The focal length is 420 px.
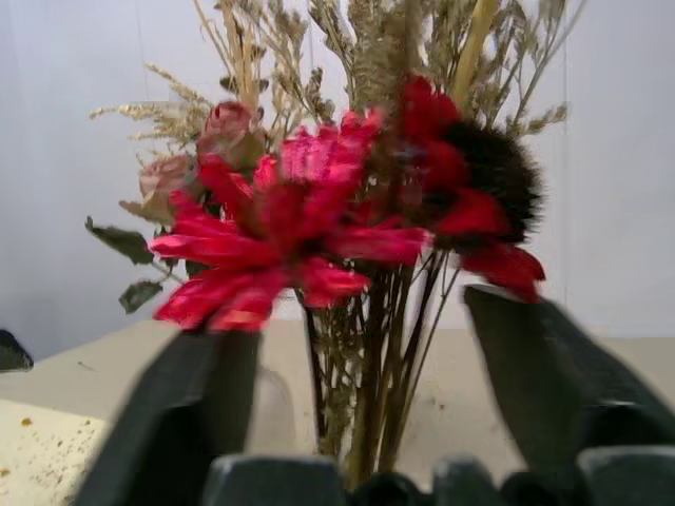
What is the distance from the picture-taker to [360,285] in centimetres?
8.2

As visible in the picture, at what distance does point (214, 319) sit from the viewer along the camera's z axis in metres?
0.08

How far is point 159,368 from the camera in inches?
2.74

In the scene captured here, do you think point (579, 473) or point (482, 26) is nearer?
point (579, 473)

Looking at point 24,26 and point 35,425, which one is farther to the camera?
point 24,26

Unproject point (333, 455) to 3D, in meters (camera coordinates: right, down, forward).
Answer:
(0.000, 0.099, 0.201)

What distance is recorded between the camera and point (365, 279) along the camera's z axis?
0.09 m

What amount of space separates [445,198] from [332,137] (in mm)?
28

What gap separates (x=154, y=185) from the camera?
204 millimetres

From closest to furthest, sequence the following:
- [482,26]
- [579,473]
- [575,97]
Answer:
1. [579,473]
2. [482,26]
3. [575,97]

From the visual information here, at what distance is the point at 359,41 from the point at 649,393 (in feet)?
0.31

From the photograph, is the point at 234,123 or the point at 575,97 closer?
the point at 234,123

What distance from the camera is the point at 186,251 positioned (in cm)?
9.0

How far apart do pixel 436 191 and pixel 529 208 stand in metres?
0.02

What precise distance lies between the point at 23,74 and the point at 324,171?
1127mm

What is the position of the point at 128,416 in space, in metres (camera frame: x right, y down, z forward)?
(-0.031, 0.025, 0.063)

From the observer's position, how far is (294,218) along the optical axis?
0.287 feet

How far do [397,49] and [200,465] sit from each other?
0.10 m

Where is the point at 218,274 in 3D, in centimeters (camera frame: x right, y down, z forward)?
(-2.4, 0.5, 8.8)

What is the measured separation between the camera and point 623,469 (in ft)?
0.17

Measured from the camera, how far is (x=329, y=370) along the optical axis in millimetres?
200

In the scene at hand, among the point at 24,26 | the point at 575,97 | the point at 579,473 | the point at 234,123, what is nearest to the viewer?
the point at 579,473

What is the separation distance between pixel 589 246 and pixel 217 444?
0.65m
